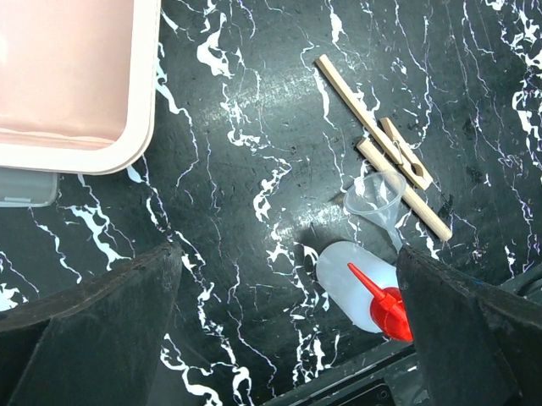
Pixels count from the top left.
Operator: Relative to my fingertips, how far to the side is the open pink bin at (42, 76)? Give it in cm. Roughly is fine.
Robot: Left by 21 cm
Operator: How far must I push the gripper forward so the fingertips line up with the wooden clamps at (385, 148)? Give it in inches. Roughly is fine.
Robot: Approximately 8 in
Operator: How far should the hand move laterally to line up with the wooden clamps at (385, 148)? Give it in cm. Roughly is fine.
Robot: Right by 10 cm
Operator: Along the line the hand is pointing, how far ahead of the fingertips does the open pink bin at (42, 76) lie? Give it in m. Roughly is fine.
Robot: Approximately 0.20 m
